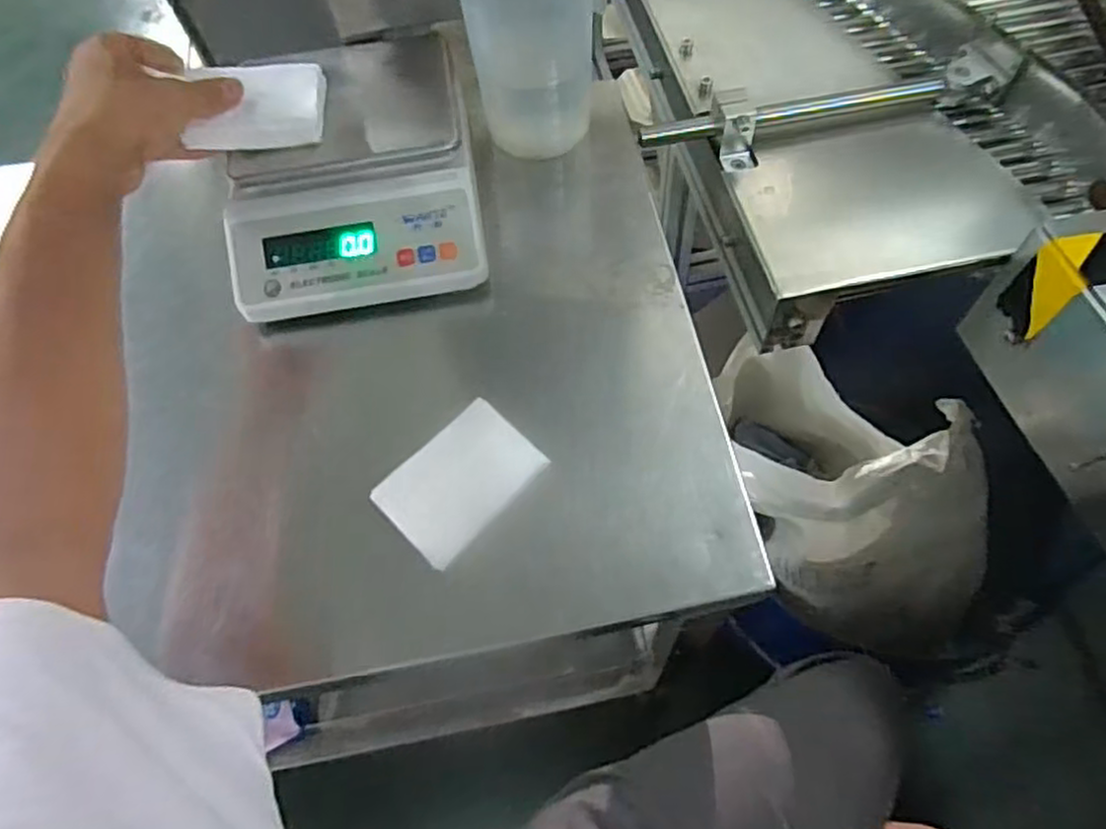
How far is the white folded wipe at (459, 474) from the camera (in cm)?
47.9
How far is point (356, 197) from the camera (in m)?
0.547
